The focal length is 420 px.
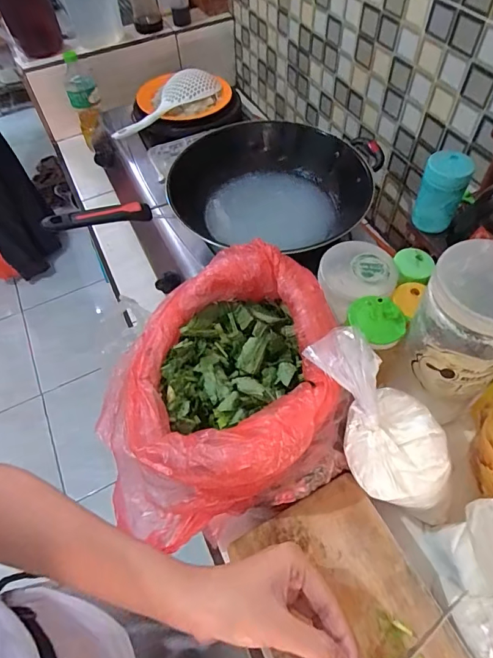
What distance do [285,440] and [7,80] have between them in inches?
107.89

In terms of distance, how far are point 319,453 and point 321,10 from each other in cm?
83.3

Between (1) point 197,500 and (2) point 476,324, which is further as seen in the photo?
(1) point 197,500

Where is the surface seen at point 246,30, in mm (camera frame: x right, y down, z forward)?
(0, -801, 1068)

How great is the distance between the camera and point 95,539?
12.93 inches

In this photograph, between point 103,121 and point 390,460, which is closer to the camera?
point 390,460

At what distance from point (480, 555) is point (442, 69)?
625mm

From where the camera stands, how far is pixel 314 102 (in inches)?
36.65

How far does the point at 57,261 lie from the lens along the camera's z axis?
5.671 ft

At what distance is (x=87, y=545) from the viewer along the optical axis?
0.33 m

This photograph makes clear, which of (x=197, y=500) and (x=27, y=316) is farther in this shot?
(x=27, y=316)

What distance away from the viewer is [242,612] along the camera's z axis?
0.29 metres

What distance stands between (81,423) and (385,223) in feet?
3.83

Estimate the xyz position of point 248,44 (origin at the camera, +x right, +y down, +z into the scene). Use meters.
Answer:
(0.007, -0.775, 1.088)

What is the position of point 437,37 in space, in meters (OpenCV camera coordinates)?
(0.281, -0.429, 0.587)

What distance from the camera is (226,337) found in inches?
19.59

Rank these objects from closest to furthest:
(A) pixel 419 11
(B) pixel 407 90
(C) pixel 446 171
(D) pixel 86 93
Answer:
(C) pixel 446 171
(A) pixel 419 11
(B) pixel 407 90
(D) pixel 86 93

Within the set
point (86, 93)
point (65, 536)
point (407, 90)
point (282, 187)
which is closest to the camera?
point (65, 536)

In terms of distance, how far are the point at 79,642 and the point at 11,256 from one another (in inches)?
62.24

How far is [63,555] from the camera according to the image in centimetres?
33.0

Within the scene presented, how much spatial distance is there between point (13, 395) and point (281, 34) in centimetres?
140.6

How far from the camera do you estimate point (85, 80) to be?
0.96 metres

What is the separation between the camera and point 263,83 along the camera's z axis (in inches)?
43.39
